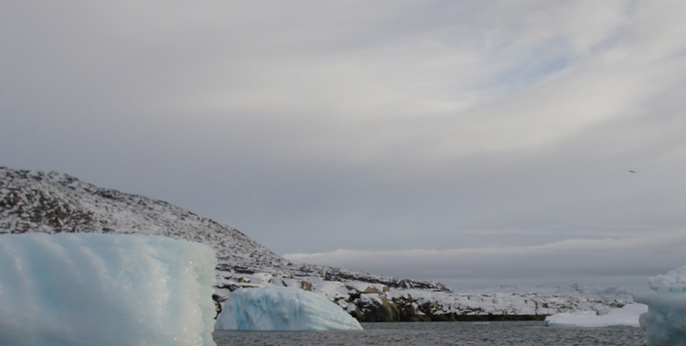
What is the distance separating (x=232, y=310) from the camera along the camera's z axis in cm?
4811

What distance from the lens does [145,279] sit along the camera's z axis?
9.80 meters

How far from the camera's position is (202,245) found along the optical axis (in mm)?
11425

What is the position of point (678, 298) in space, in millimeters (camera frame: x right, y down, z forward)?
(7904, 2956, 18624)

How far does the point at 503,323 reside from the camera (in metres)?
76.6

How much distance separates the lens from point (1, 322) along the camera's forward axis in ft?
30.2

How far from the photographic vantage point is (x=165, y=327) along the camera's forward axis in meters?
9.57

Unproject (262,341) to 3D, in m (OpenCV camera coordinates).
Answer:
(-3.37, 7.28, 35.02)

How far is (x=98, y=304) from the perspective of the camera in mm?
9437

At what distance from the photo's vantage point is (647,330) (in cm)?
2044

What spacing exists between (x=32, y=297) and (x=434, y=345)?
25.4 meters

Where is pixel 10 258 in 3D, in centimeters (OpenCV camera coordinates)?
(-385, 103, 987)

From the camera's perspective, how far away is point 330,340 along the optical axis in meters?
37.1
